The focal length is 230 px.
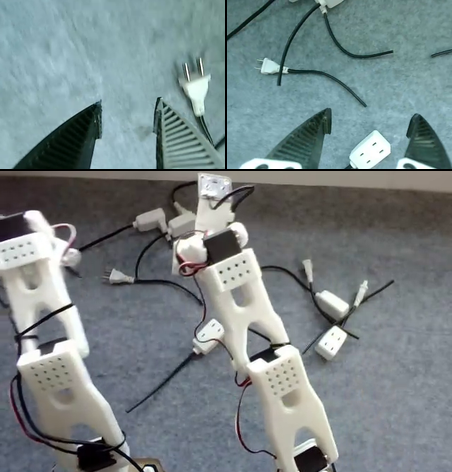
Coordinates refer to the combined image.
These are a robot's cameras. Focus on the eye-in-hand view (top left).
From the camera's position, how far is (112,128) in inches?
8.22

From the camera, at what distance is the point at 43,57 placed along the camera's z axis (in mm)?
180

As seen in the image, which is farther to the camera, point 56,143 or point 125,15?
point 125,15

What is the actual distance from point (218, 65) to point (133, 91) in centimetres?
7.4

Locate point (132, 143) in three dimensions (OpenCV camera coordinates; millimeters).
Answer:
(19, 54, 216)

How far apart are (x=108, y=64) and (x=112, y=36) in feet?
0.07

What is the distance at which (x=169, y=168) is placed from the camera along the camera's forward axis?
0.08 m

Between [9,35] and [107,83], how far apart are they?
0.272 ft

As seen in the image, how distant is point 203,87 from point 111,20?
3.61 inches

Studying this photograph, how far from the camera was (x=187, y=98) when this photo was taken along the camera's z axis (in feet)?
0.66

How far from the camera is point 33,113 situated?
0.649 feet

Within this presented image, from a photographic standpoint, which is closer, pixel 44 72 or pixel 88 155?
pixel 88 155

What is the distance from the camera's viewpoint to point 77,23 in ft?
0.56

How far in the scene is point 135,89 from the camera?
0.19m

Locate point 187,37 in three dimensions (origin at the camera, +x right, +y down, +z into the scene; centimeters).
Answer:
(5.9, -3.7, 18.1)

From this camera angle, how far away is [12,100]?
19.2cm

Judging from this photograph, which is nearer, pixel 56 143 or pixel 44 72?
pixel 56 143

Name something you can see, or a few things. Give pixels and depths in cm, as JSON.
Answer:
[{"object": "white two-prong plug", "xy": [197, 87], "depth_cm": 18.8}]
